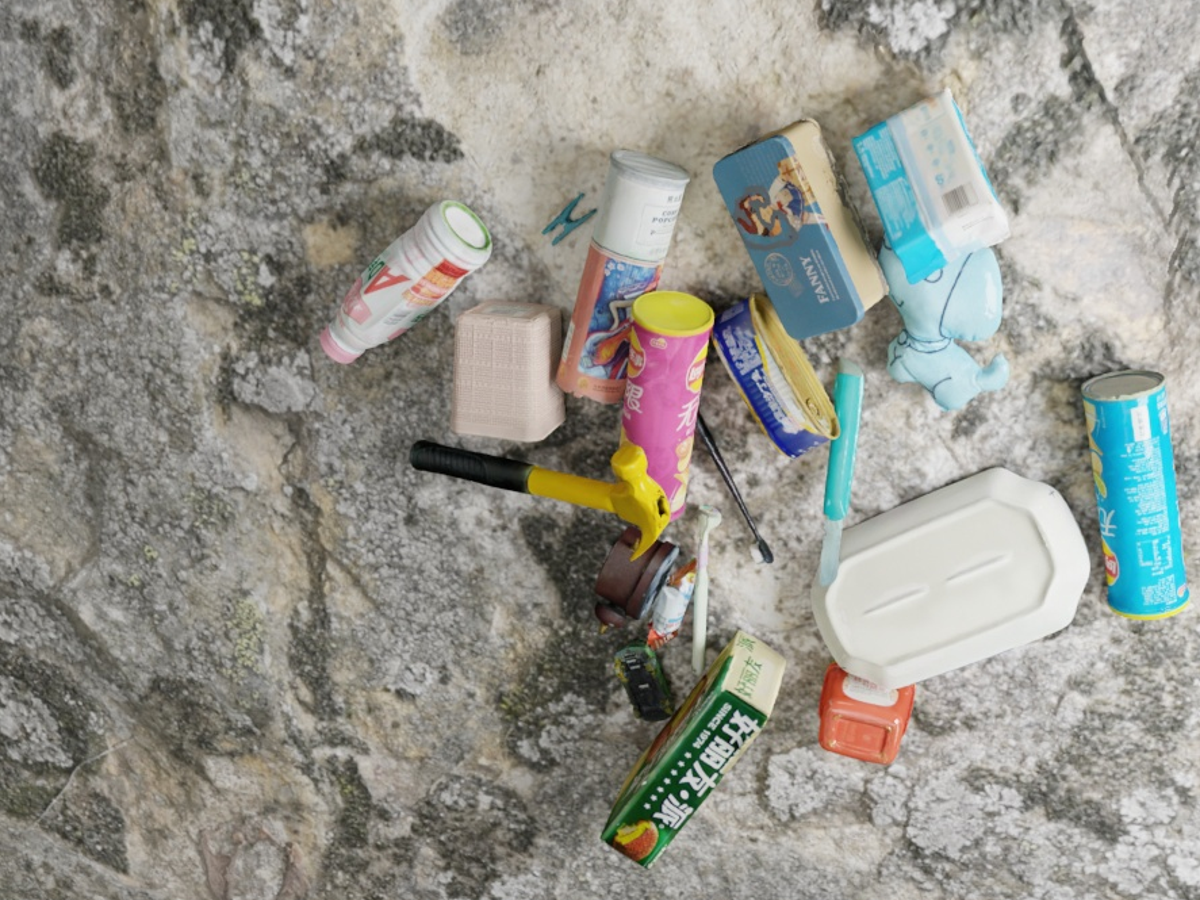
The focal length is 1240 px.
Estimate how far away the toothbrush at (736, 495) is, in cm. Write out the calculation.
Edge pixels: (699, 414), (768, 563)
True size across the view: about 15.7 cm
Apparent size = sqrt((768 - 699)^2 + (563 - 414)^2) = 164 px
Depth = focal length * true size / apparent size = 1240 * 15.7 / 164 = 118.7 cm
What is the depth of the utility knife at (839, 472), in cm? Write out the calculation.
Edge pixels: (850, 361), (830, 585)
True size across the view: about 20.7 cm
Apparent size = sqrt((850 - 830)^2 + (585 - 361)^2) = 225 px
Depth = focal length * true size / apparent size = 1240 * 20.7 / 225 = 114.1 cm
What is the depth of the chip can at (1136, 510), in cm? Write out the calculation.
Edge pixels: (1120, 370), (1153, 619)
True size across the view: about 21.9 cm
Apparent size = sqrt((1153 - 1120)^2 + (619 - 370)^2) = 251 px
Depth = focal length * true size / apparent size = 1240 * 21.9 / 251 = 108.2 cm
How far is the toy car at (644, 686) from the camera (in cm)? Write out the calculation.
Edge pixels: (629, 643), (664, 720)
True size across the view: about 8.7 cm
Apparent size = sqrt((664 - 629)^2 + (720 - 643)^2) = 85 px
Depth = focal length * true size / apparent size = 1240 * 8.7 / 85 = 126.9 cm
